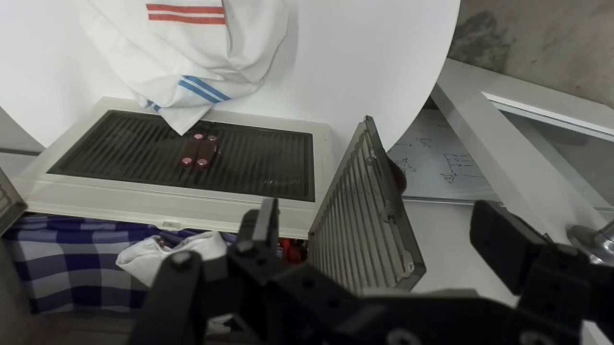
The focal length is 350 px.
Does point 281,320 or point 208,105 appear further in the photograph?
point 208,105

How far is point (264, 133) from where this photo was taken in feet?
2.214

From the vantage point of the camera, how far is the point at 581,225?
2.198ft

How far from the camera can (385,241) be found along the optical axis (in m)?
0.257

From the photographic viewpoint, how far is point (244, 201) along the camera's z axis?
0.511m

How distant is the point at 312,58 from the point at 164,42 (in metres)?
0.258

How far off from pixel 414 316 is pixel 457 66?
4.736 ft

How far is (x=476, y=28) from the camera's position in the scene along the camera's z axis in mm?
1377

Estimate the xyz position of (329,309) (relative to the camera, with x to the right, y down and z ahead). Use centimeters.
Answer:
(0.5, 3.2, 8.3)

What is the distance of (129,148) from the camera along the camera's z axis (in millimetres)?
585

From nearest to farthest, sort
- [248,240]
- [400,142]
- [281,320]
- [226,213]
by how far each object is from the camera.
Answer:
[281,320] < [248,240] < [226,213] < [400,142]

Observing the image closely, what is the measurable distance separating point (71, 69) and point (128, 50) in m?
0.178

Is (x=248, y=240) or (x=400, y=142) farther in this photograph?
(x=400, y=142)

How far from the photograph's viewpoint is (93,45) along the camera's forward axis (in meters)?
0.649

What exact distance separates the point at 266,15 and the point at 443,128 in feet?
3.443

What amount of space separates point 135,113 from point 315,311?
694mm

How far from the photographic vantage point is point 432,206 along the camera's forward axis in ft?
3.482

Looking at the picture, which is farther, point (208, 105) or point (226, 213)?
point (208, 105)

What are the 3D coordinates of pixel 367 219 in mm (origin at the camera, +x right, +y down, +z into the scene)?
(51, 40, 300)

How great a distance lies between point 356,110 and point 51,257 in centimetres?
57.3

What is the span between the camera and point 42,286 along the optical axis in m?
0.521

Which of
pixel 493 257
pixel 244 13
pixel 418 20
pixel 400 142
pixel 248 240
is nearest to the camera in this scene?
pixel 248 240

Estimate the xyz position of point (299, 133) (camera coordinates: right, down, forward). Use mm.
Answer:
(-15, -77, 689)
